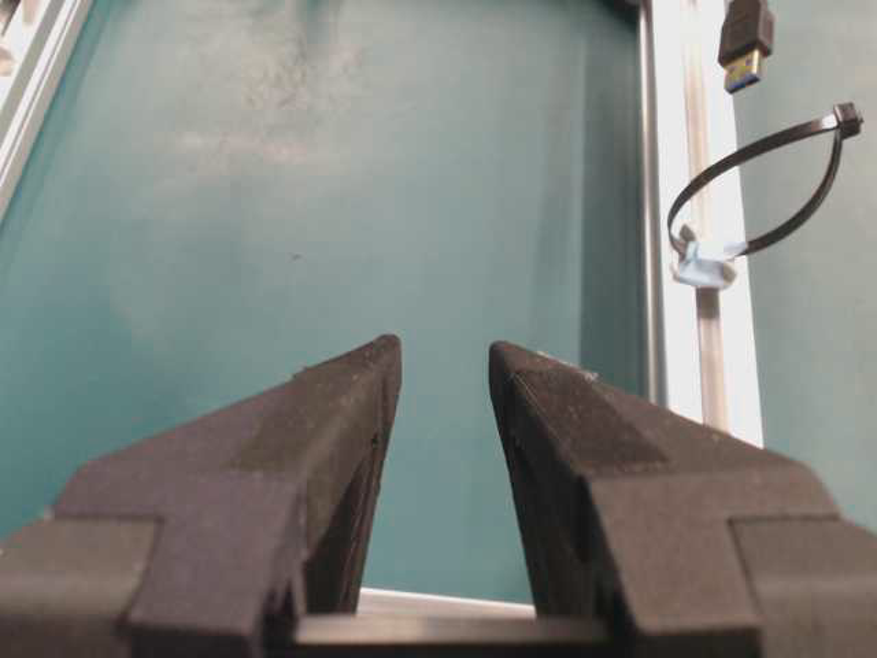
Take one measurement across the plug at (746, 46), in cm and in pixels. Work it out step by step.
Physical span ≈ 1.5 cm
Edge pixels: (720, 43), (772, 50)
Span in the image = sqrt((772 - 720)^2 + (50 - 43)^2) = 52 px
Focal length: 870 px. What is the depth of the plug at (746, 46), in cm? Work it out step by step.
Depth = focal length * physical span / span in the image = 870 * 1.5 / 52 = 25.1 cm
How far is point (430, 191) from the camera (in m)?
0.344
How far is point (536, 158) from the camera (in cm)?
35.4
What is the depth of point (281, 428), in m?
0.092
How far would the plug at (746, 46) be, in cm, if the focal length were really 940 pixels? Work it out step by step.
Depth = focal length * physical span / span in the image = 940 * 1.5 / 52 = 27.1 cm
